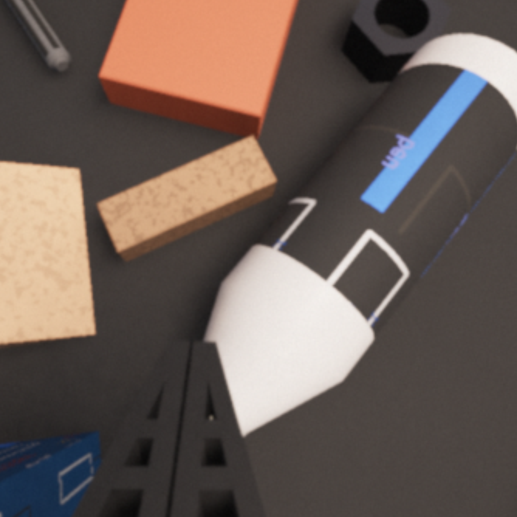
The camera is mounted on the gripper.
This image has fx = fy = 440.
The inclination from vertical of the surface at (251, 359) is 67 degrees.
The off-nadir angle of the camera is 14 degrees.
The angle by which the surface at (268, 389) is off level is 33 degrees.
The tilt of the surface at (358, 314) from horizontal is 34 degrees.
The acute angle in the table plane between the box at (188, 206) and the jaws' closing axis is 25 degrees.
